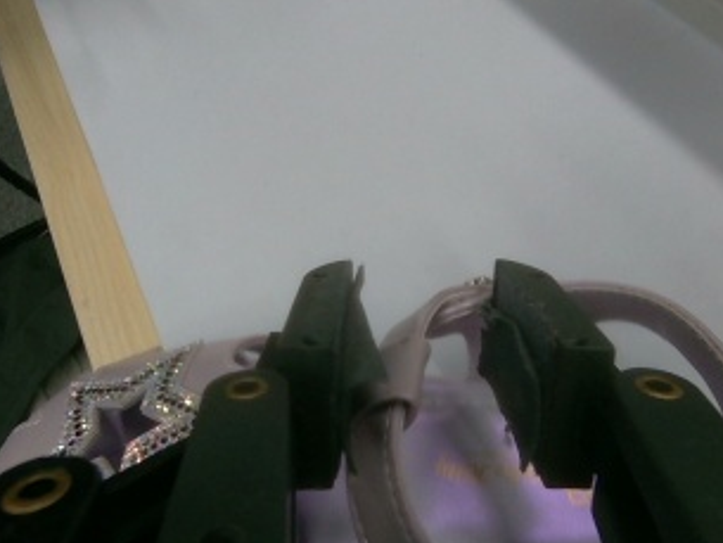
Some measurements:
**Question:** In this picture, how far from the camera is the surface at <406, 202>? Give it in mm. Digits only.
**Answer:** 187

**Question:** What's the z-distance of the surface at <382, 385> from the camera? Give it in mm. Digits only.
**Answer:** 84

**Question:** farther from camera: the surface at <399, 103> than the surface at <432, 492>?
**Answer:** Yep

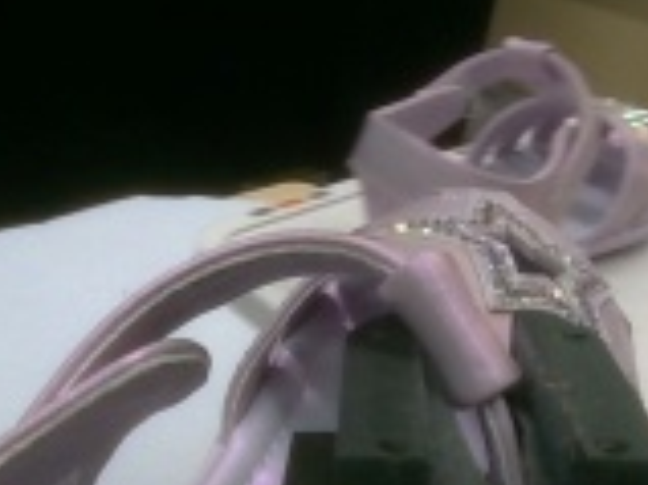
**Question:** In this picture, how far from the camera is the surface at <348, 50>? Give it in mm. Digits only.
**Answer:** 1512

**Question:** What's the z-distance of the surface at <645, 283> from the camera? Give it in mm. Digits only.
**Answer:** 311

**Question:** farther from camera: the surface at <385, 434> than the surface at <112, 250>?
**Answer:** Nope

